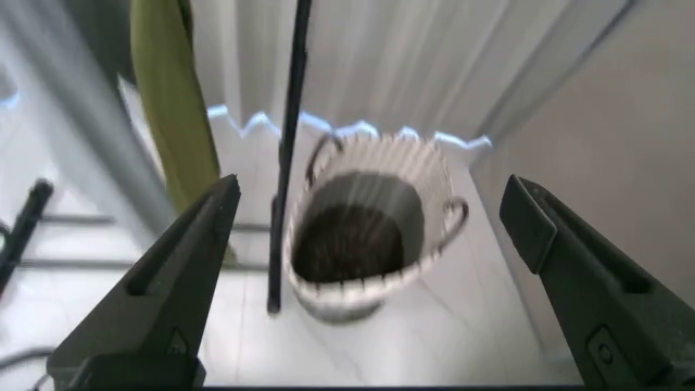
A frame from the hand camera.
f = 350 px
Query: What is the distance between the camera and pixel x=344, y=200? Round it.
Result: The camera is 4 feet from pixel x=344, y=200.
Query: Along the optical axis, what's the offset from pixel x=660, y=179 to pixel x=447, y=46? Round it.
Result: 1 foot.
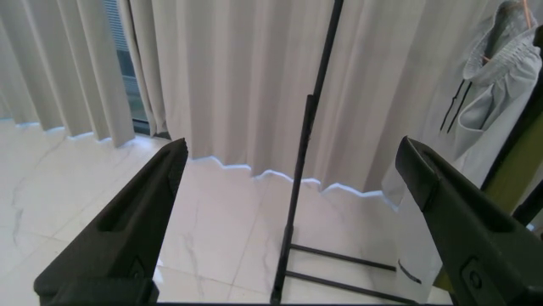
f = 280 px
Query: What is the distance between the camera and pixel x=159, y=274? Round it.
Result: The camera is 4 feet from pixel x=159, y=274.
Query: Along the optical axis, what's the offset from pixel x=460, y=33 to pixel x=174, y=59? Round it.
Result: 1 foot.
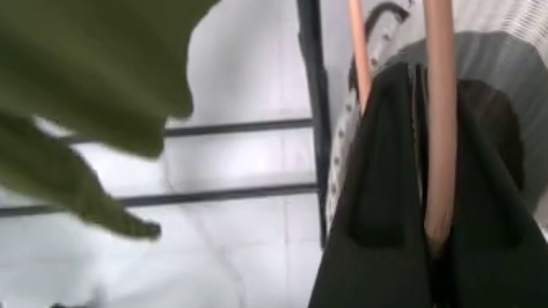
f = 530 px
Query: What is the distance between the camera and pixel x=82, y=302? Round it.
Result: The camera is 4 feet from pixel x=82, y=302.
